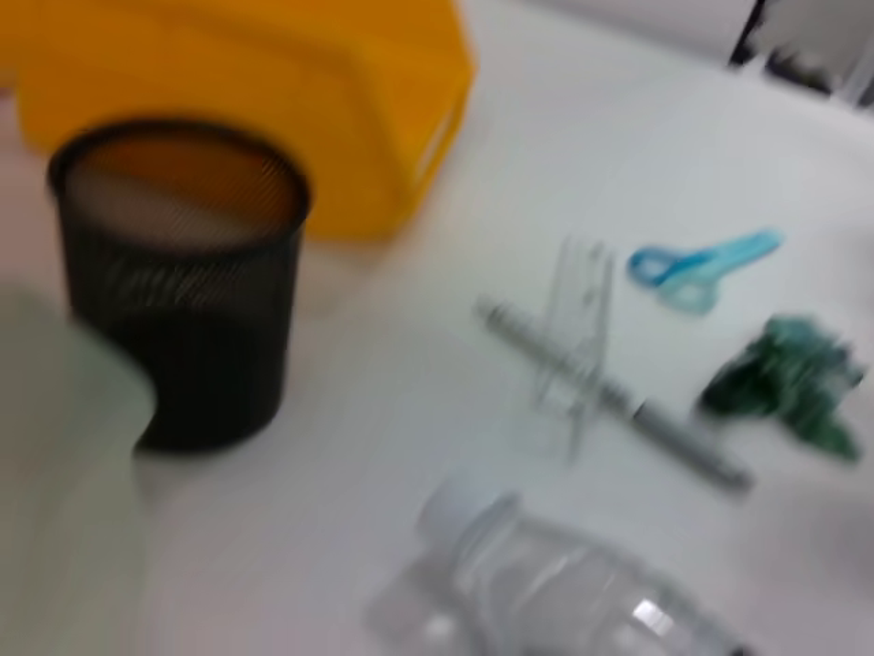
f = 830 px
[request] Quick one: is the pen holder located at <176, 275> under 100 millimetres wide? Answer yes or no.
[reply] yes
[request] Tell me the actual length of the pen holder located at <176, 275>. [mm] Just the number.
[reply] 121
[request] Depth estimate for the pen holder located at <176, 275>, please. [mm] Just the number.
[reply] 256
